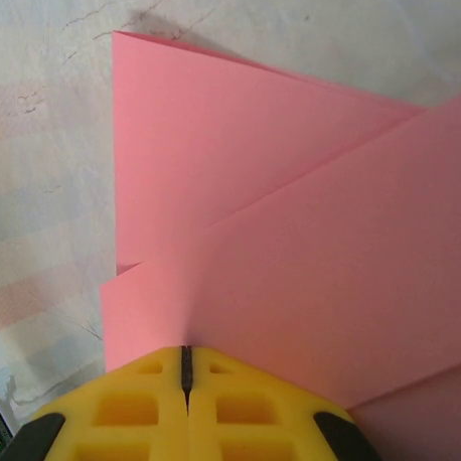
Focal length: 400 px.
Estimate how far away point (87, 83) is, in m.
0.10
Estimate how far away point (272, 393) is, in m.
0.07
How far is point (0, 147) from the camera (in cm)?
16.2
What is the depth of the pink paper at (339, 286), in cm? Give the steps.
Real size ≈ 3.3 cm
Edges: (290, 185), (391, 391)
Size in pixels = √((391 − 290)² + (391 − 185)²) = 229 px
Distance = focal length × real size / size in pixels = 400 × 3.3 / 229 = 5.8 cm
